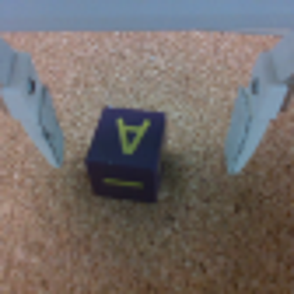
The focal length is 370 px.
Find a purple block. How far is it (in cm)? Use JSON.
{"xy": [124, 159], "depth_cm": 16.9}
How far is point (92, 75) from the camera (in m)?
0.251
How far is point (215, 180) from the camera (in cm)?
19.9
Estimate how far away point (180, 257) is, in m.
0.175
